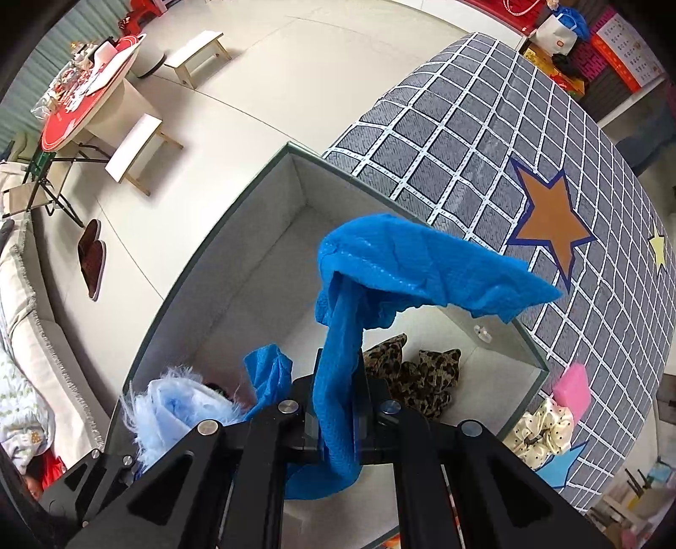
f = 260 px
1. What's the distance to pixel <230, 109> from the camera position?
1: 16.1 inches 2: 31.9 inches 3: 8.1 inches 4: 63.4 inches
2
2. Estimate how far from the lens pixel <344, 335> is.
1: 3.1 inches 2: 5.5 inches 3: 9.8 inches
1
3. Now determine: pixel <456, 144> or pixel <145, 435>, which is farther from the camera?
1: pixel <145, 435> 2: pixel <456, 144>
2
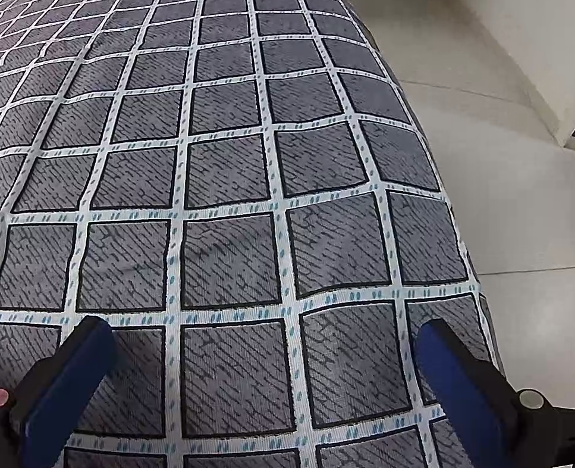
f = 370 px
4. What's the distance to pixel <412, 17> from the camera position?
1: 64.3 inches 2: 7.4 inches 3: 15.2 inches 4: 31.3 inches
1
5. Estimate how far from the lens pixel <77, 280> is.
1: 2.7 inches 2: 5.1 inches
2
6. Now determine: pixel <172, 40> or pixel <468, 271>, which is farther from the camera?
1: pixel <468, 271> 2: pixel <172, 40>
2
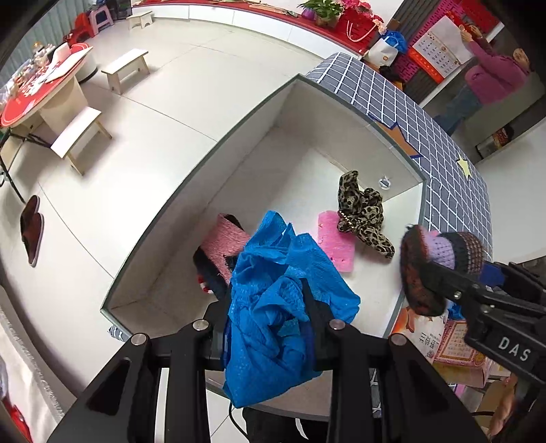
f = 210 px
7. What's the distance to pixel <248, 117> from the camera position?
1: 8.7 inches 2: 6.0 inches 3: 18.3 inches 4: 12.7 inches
2
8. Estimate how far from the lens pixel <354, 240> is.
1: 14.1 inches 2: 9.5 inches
2
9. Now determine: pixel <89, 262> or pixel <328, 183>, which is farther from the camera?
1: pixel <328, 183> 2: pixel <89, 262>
2
